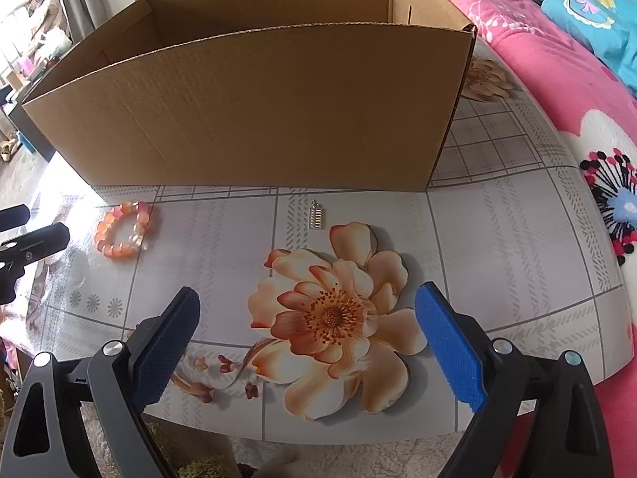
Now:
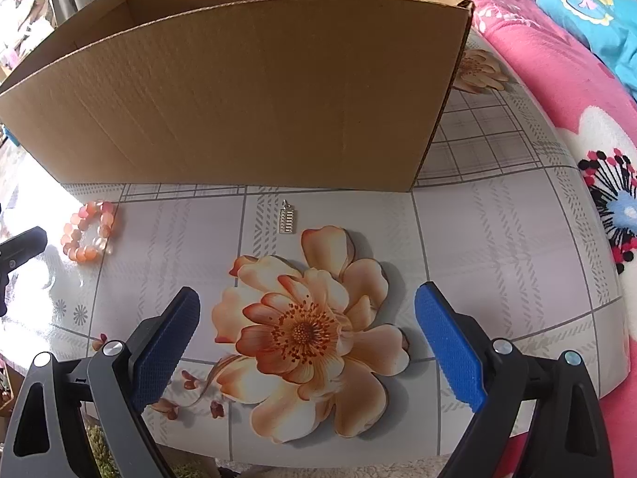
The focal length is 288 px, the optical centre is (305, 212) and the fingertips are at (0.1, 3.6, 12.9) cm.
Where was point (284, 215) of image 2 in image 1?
[313, 213]
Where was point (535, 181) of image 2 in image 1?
[539, 180]
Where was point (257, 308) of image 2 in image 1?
[291, 295]
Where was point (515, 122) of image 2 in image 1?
[519, 127]
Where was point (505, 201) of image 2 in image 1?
[511, 198]
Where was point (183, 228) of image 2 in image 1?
[219, 226]
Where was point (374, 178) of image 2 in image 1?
[394, 180]
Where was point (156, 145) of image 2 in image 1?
[196, 149]
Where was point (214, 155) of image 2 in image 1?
[250, 158]
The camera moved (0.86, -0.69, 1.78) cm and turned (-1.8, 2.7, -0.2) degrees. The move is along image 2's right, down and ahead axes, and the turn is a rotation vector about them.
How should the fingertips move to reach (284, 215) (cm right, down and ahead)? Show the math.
Same point in image 1: (313, 213)
Lens distortion: too large to triangulate
Depth: about 16.0 cm
Right of the camera = (x - centre x) * depth / focal length = (284 - 305) * 16.0 / 288 = -1.2 cm
Down from the camera = (y - centre y) * depth / focal length = (215 - 212) * 16.0 / 288 = 0.2 cm
Offset = (right, down, depth) - fingertips = (-1.2, 0.2, 16.0) - (0.1, 3.6, 12.9) = (-1.3, -3.4, 3.1) cm
Between the fingers? no
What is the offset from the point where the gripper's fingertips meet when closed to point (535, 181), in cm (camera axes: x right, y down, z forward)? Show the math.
Same point in image 1: (539, 180)
Lens distortion: too large to triangulate
Depth: about 13.9 cm
Right of the camera: about 14.7 cm
Down from the camera: about -1.9 cm
Offset = (right, down, depth) - fingertips = (14.7, -1.9, 13.9) - (0.1, 3.6, 12.9) = (14.6, -5.5, 1.0) cm
Between the fingers? no
